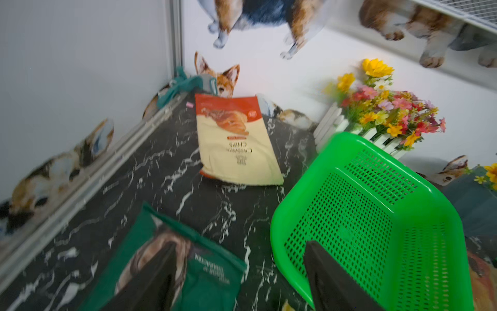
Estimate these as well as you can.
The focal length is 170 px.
range to the green basket @ 359,204:
42.0 cm
lateral and vertical gripper move to the dark green bag @ 209,269:
5.0 cm to the left, then 17.7 cm down
lateral correction for the green basket @ 359,204:
right
side shift to align with the cream-and-rust potato chips bag @ 237,153:
1.4 cm to the left
